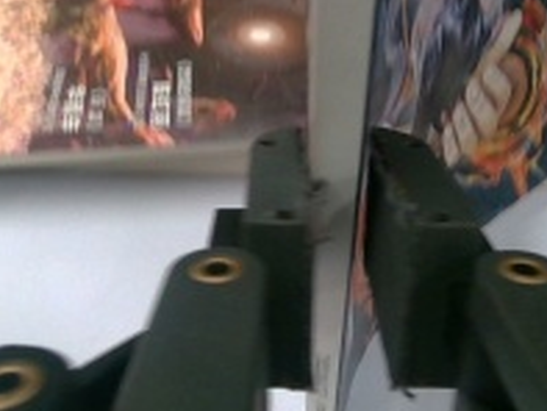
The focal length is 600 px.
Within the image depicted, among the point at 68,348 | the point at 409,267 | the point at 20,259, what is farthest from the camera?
the point at 20,259

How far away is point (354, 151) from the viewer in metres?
0.093

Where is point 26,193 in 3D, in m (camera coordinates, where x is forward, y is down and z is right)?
(0.239, -0.005, -0.097)

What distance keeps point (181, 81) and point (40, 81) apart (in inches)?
2.24

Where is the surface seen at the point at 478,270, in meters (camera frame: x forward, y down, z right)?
(0.073, 0.008, 0.025)

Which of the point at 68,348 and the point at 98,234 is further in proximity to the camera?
the point at 98,234

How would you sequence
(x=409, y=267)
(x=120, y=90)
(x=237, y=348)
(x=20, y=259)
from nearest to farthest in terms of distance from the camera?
1. (x=237, y=348)
2. (x=409, y=267)
3. (x=20, y=259)
4. (x=120, y=90)

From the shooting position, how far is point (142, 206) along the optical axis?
235mm

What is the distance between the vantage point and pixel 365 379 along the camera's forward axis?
0.629 feet

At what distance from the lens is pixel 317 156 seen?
0.094 m

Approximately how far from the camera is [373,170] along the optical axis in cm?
10.0

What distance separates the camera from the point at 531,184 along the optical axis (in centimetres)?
23.0

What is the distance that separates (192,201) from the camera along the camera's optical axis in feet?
0.777

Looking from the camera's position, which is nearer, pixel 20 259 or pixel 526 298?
pixel 526 298

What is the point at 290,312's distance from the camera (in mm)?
82

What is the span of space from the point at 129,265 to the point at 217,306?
159 millimetres

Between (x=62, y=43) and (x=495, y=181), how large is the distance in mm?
189

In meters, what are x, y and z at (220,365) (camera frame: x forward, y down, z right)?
(0.057, 0.015, -0.005)

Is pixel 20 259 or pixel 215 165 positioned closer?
pixel 20 259

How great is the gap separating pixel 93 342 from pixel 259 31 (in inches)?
5.96

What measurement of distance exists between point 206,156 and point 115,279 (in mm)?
59

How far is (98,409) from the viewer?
6.4 centimetres
